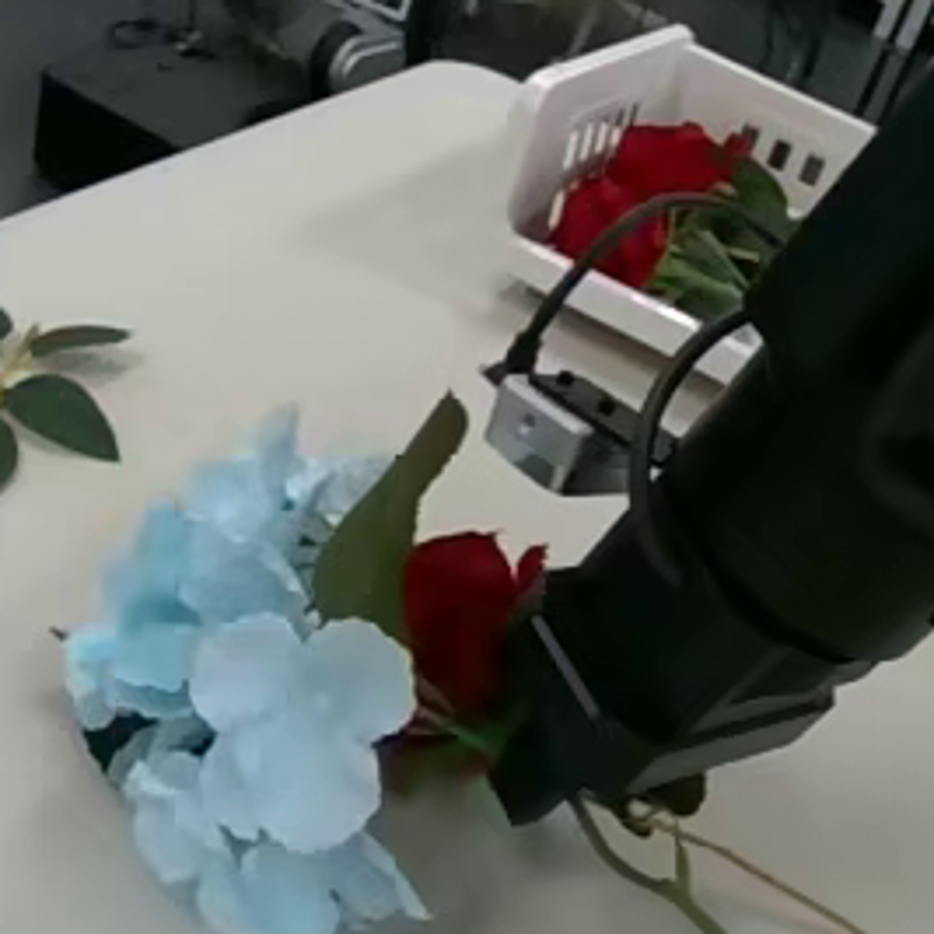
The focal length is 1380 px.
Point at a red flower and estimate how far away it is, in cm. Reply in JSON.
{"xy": [460, 606], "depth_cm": 43.8}
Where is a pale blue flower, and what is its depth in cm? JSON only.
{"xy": [299, 732], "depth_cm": 36.5}
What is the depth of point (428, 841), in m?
0.458
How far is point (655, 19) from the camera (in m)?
3.941
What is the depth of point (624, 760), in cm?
37.6
